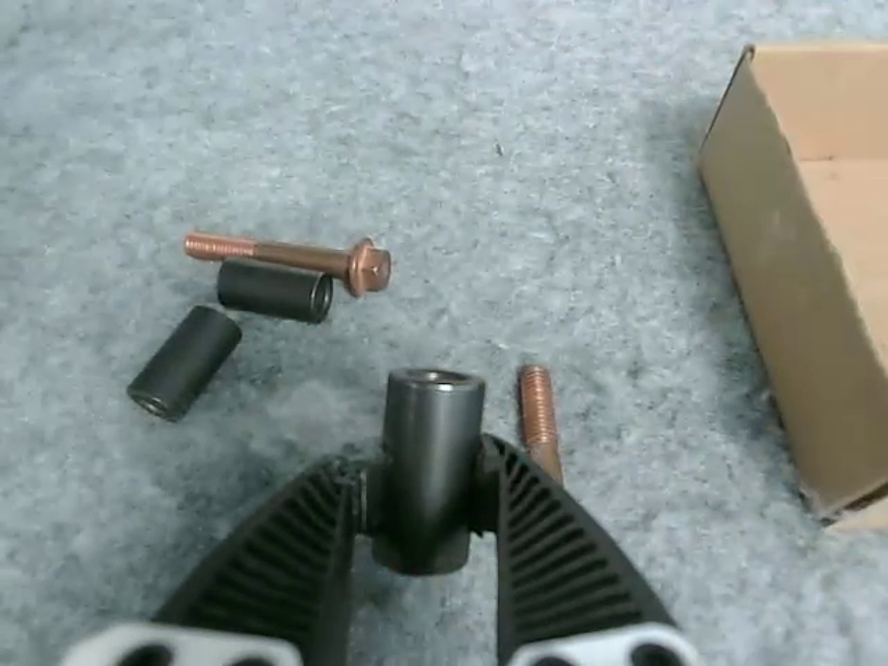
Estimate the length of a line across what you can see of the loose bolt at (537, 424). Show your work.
Real size ≈ 1.0 cm
Endpoints: (520, 427), (555, 423)
Apparent size = √((555 − 520)² + (427 − 423)²) = 35 px
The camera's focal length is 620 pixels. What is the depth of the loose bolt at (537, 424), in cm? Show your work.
Distance = focal length × real size / apparent size = 620 × 1.0 / 35 = 17.7 cm
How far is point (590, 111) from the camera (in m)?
0.272
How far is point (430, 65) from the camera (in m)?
0.288
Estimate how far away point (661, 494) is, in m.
0.179
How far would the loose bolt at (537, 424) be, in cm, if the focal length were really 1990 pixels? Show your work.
Distance = focal length × real size / apparent size = 1990 × 1.0 / 35 = 56.9 cm
